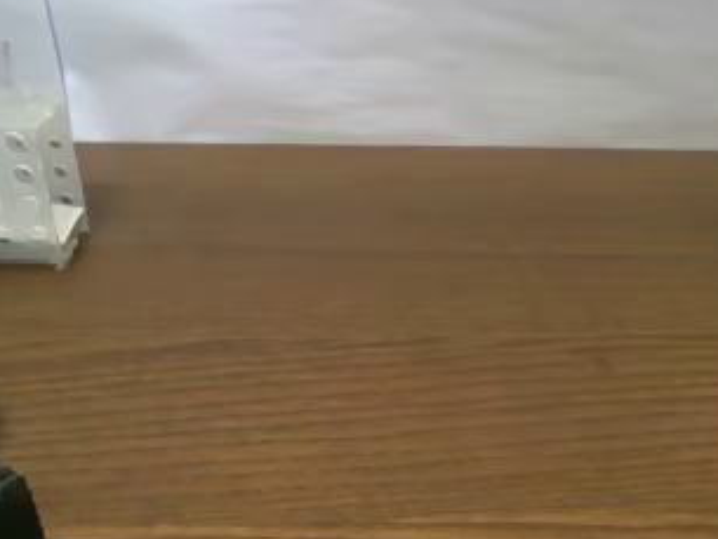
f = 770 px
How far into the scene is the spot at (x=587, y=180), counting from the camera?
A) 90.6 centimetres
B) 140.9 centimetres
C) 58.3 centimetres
C
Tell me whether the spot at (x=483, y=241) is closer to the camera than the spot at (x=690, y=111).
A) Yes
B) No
A
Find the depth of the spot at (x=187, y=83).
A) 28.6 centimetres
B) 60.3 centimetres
B
